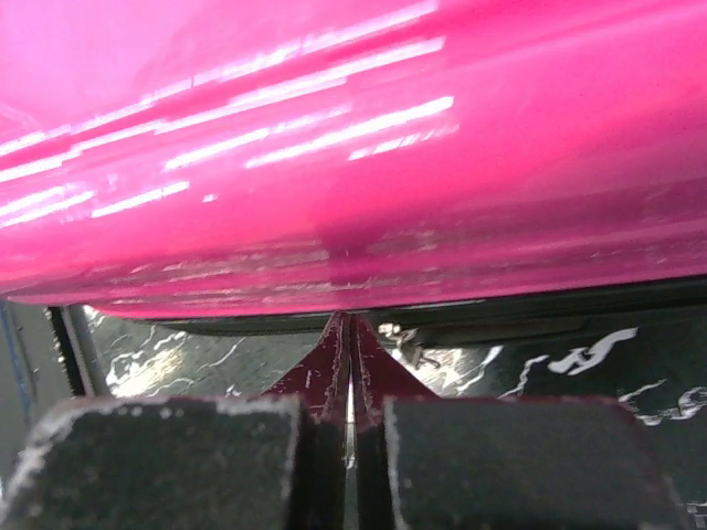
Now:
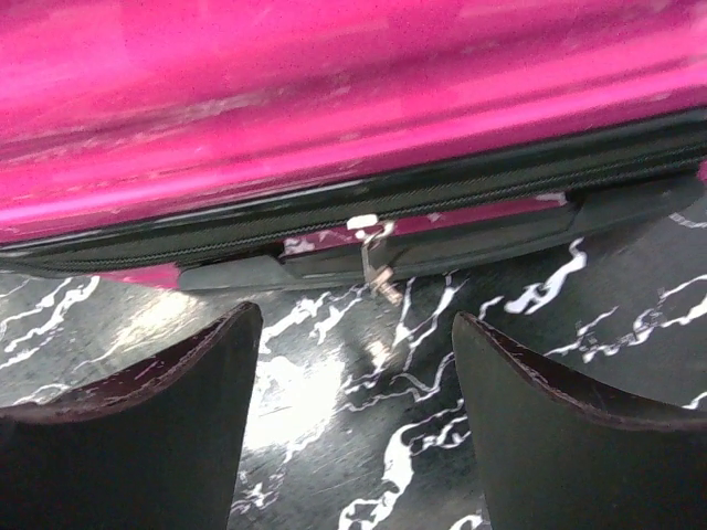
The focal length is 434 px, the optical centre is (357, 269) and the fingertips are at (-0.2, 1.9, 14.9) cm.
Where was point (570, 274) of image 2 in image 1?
[618, 342]
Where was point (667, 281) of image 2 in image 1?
out of view
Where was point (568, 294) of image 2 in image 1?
[613, 361]
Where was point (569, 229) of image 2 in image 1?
[585, 330]
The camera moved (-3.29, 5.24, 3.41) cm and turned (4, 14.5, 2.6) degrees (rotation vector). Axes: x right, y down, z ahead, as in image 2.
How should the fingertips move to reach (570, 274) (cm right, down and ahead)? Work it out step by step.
Match in image 1: (618, 342)
Lens distortion: small
Corrected for the turn = (618, 342) rotated by (-4, -14.5, -2.6) degrees = (491, 356)
Parallax in y = 356 - 274 = 82 px
Pixels from centre = 356 - 269 = 87 px
Depth = (focal length · move down - pixels from centre · move ahead) / parallax = (434 · 5.24 - 87 · 3.41) / 82 = (2274.16 - 296.67) / 82 = 1977.49 / 82 = 24.1 cm
Right of the camera = (x - centre x) · depth / focal length = (570 - 357) · 24.1 / 434 = 11.8 cm
Down from the camera = (y - centre y) · depth / focal length = (274 - 269) · 24.1 / 434 = 0.3 cm
Offset = (right, down, depth) - fingertips = (11.8, 0.3, 24.1) - (-0.2, 1.9, 14.9) = (12.0, -1.6, 9.2) cm
Between the fingers? no
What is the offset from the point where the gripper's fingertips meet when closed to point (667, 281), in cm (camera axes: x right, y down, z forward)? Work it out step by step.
Match in image 1: out of view, so can't triangulate
Estimated depth ≈ 23.4 cm
Right of the camera ≈ 16.9 cm
Down from the camera ≈ 0.6 cm
Offset = (right, down, depth) - fingertips = (16.9, 0.6, 23.4) - (-0.2, 1.9, 14.9) = (17.1, -1.3, 8.5) cm
Between the fingers? no
